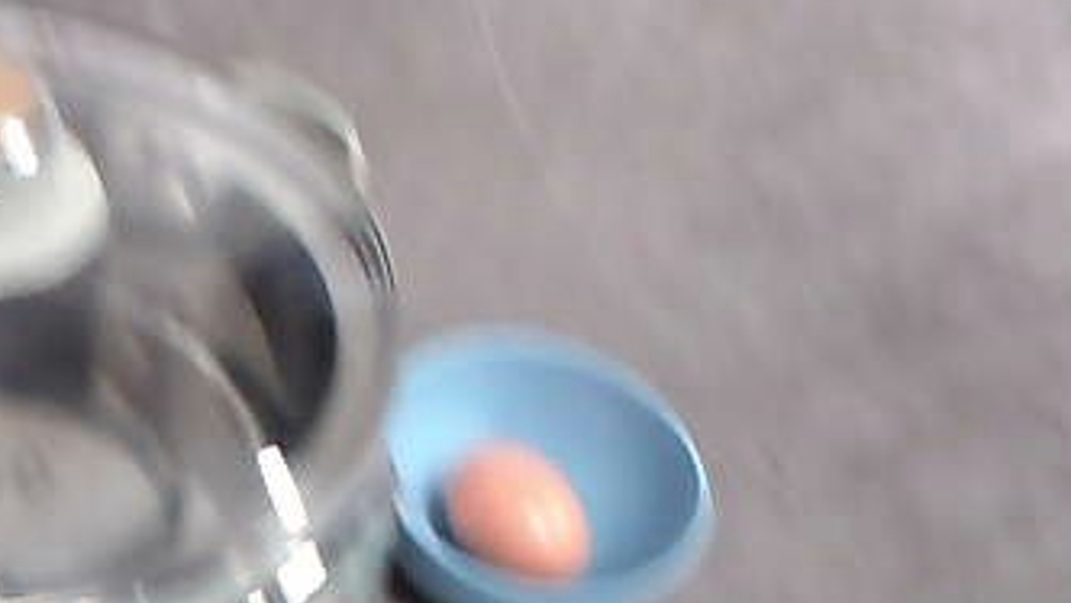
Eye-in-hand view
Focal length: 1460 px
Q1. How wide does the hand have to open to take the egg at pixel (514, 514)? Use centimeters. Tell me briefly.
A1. The egg at pixel (514, 514) measures 5.5 cm across.

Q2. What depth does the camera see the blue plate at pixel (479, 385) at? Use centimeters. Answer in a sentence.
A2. From the lens, the blue plate at pixel (479, 385) is about 54.5 cm away.

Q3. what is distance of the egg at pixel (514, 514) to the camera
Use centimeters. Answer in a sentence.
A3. The egg at pixel (514, 514) has a depth from the camera of 50.3 cm.

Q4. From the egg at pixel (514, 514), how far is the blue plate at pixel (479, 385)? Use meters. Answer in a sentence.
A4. The 3D distance between the egg at pixel (514, 514) and the blue plate at pixel (479, 385) comes to 0.064 m.

